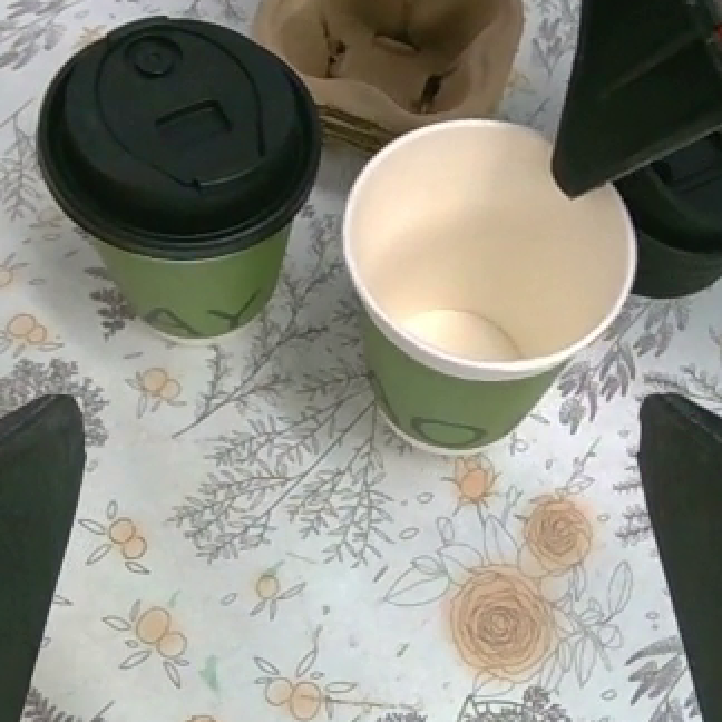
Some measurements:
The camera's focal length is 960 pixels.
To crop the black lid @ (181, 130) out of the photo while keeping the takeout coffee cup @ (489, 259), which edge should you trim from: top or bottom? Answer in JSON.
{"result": "top"}
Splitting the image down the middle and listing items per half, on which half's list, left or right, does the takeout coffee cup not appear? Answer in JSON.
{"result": "left"}
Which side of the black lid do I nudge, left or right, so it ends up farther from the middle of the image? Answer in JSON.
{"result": "right"}
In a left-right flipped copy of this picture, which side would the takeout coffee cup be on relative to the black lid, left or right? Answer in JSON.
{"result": "left"}
